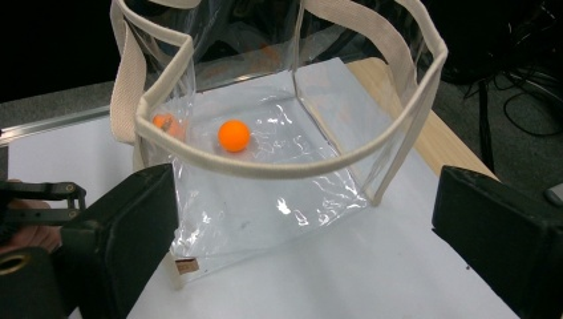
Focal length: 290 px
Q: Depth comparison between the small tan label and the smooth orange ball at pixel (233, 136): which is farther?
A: the smooth orange ball
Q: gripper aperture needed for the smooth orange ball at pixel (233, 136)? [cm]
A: ~3.9 cm
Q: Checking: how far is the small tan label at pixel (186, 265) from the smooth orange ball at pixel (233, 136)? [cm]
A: ~16.4 cm
